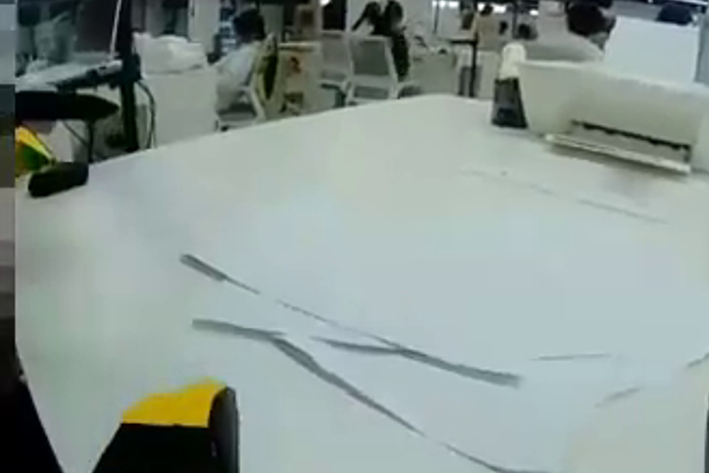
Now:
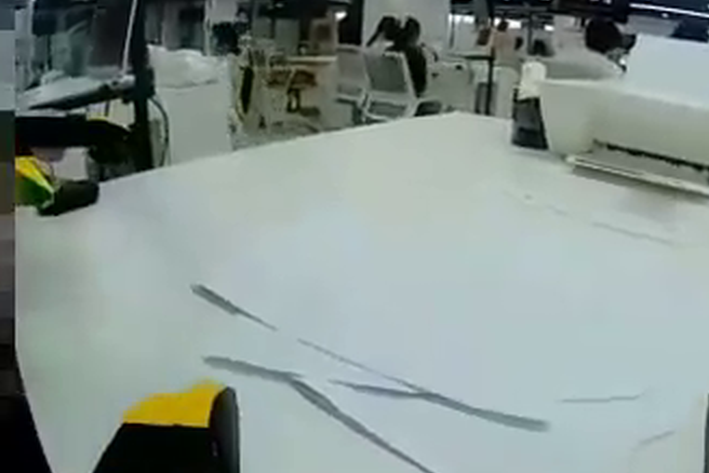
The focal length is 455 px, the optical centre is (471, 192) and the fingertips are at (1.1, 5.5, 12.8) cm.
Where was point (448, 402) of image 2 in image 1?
[424, 358]
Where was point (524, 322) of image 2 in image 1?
[499, 287]
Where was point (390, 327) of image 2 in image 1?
[369, 290]
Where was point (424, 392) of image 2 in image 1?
[401, 348]
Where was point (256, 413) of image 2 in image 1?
[240, 371]
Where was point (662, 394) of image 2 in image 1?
[633, 355]
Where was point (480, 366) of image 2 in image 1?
[456, 325]
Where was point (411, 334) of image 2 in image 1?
[390, 296]
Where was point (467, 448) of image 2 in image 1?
[441, 400]
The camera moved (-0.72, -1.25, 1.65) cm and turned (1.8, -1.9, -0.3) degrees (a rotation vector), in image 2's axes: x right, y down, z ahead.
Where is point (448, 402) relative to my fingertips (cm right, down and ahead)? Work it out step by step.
Same point in image 1: (424, 358)
Lens distortion: too large to triangulate
Depth ≈ 24.5 cm
Right of the camera ≈ -1.3 cm
Down from the camera ≈ 12.3 cm
Offset = (right, down, depth) - fingertips = (-1.3, 12.3, 24.5) - (1.1, 5.5, 12.8) = (-2.4, 6.8, 11.7) cm
Between the fingers? no
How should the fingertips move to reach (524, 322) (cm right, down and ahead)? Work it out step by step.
Same point in image 1: (499, 287)
Lens distortion: too large to triangulate
Depth ≈ 33.2 cm
Right of the camera ≈ 4.0 cm
Down from the camera ≈ 9.8 cm
Offset = (right, down, depth) - fingertips = (4.0, 9.8, 33.2) - (1.1, 5.5, 12.8) = (2.9, 4.3, 20.4) cm
Between the fingers? no
